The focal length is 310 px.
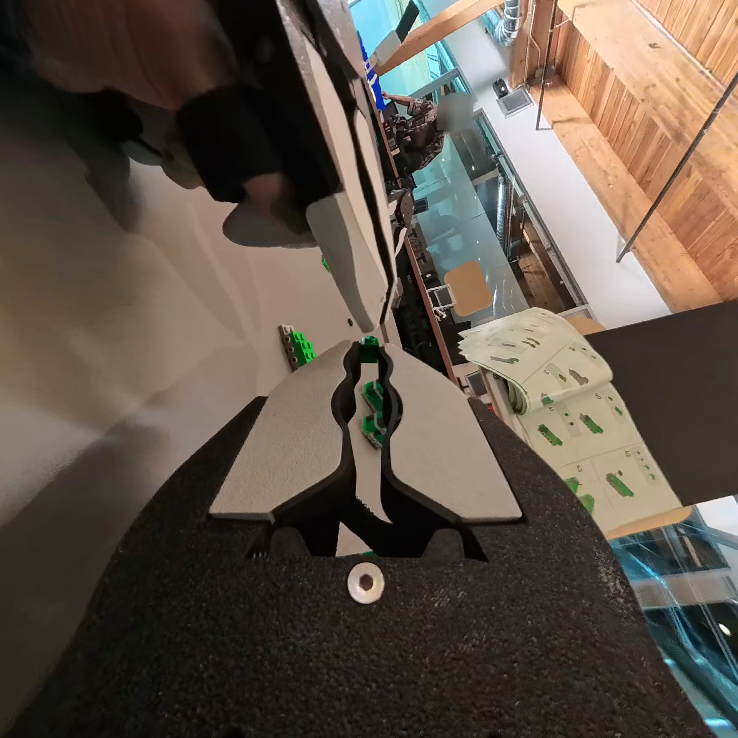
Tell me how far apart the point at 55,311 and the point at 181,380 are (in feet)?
0.155

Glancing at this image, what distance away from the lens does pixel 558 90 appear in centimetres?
444.3

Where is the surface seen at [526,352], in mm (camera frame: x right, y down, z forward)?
(250, -26, 493)

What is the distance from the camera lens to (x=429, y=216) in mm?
4899

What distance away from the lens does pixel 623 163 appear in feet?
12.632

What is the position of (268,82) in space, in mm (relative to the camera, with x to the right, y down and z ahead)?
(-27, -77, 83)

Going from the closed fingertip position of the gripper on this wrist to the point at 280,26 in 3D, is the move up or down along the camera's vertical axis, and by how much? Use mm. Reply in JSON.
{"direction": "up", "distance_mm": 75}

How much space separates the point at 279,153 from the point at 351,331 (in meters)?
0.308

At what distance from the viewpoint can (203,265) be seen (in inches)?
6.86

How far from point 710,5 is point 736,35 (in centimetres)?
35.4

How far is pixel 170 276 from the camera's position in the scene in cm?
14.9

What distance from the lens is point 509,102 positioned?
4.752 metres

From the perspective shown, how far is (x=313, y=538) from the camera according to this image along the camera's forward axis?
0.581 ft

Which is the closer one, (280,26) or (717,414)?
(280,26)

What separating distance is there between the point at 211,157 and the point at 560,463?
54.6cm

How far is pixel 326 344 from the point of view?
0.308m

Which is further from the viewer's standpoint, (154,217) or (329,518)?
(154,217)

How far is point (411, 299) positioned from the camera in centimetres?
207.3

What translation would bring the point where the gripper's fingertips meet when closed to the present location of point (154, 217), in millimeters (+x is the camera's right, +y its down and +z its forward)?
(-106, -65, 9)

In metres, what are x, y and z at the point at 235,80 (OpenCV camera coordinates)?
(-0.039, -0.084, 0.090)

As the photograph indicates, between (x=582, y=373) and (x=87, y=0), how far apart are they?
0.579 m

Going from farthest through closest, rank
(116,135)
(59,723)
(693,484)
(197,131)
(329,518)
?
(693,484) > (116,135) > (197,131) > (329,518) > (59,723)

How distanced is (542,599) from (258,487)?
0.184ft

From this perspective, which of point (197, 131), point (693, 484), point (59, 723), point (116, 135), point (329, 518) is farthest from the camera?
point (693, 484)

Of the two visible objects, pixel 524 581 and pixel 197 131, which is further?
pixel 197 131

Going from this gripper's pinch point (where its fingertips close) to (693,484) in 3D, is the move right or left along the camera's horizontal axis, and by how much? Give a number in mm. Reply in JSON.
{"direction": "right", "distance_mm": 477}

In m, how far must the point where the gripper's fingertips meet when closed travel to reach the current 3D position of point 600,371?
0.508
